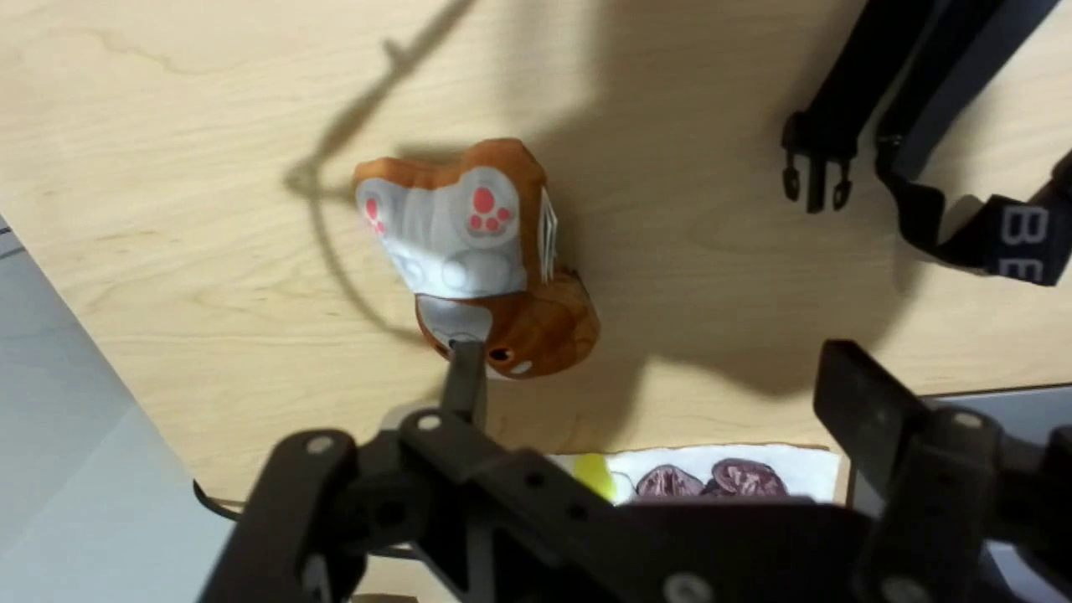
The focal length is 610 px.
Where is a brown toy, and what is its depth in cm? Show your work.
Pixel: (494, 268)
Opposite edges: (442, 164), (520, 379)
Size in pixels = sqrt((520 - 442)**2 + (379 - 164)**2) = 229 px
Real size ~ 10.6 cm
Distance from the camera = focal length * real size / size in pixels = 610 * 10.6 / 229 = 28.2 cm
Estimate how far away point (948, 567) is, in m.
0.072
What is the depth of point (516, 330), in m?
0.278
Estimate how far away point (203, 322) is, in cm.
37.0
